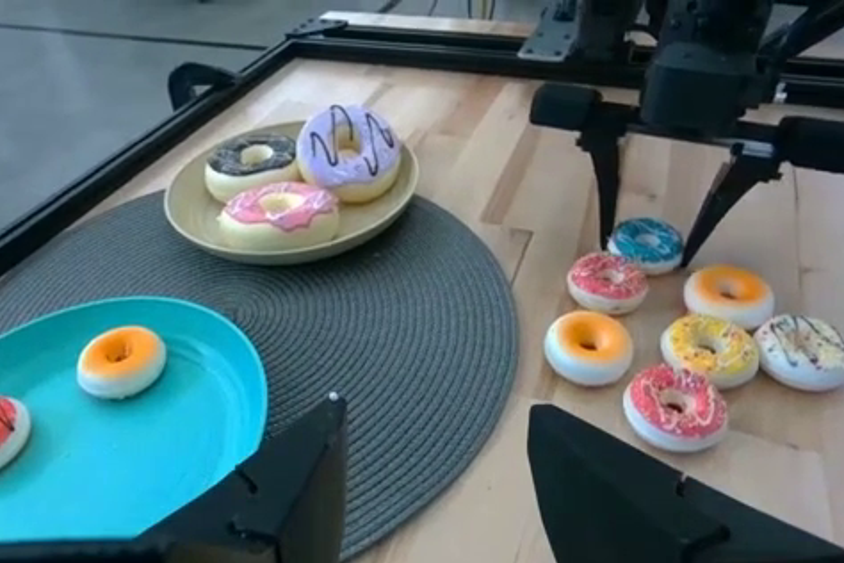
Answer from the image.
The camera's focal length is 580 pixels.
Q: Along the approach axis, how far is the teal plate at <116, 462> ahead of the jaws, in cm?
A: 15.8 centimetres along the approach axis.
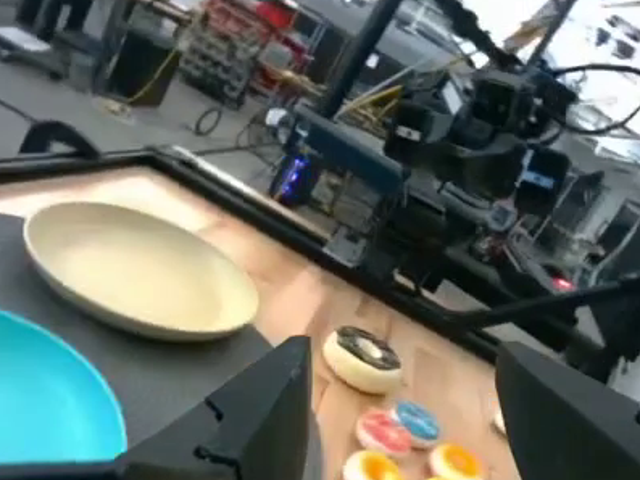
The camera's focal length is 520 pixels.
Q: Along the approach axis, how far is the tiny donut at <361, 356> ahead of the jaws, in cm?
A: 33.2 centimetres along the approach axis.
